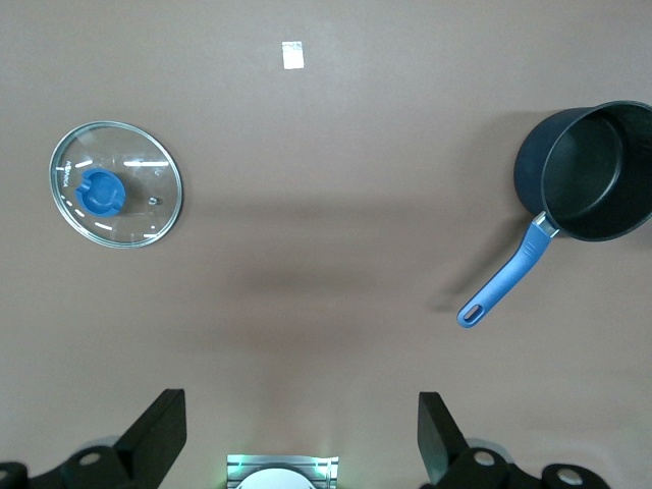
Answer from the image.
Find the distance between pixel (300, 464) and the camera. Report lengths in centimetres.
69 centimetres
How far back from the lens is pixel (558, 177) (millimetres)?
553 millimetres
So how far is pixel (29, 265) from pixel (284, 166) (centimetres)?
39 centimetres
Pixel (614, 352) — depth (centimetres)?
65 centimetres
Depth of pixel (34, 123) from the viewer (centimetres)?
50 centimetres
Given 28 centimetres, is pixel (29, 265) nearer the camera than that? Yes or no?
no
